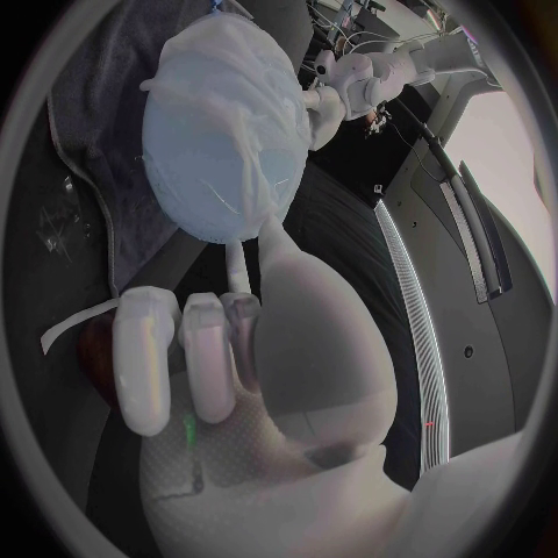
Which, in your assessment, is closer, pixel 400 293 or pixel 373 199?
pixel 400 293

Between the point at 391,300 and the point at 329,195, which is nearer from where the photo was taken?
the point at 391,300

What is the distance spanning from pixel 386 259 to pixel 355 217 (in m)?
0.580

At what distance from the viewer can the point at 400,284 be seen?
145.6 centimetres

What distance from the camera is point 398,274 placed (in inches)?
60.37

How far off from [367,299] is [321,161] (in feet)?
6.584

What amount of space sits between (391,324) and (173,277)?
1494 millimetres

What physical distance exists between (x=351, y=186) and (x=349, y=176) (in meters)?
0.152

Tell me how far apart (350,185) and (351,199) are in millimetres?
365

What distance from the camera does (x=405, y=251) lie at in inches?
59.34

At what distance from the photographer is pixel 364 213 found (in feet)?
6.739

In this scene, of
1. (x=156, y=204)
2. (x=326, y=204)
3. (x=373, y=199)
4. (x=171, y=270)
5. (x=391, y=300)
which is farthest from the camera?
(x=373, y=199)

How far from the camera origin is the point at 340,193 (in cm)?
203.1

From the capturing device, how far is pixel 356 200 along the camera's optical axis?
2188 mm

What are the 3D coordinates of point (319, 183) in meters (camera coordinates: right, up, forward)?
(0.594, 1.027, 1.908)

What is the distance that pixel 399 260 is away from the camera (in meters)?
1.571

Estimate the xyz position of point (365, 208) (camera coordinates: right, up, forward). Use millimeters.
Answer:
(1470, 909, 2196)

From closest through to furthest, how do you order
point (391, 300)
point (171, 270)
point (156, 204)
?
point (156, 204)
point (171, 270)
point (391, 300)

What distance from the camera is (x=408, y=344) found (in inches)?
42.24

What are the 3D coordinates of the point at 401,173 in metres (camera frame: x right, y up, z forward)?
(1.957, 1.298, 1.739)

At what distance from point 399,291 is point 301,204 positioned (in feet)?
4.304

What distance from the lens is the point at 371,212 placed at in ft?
7.377
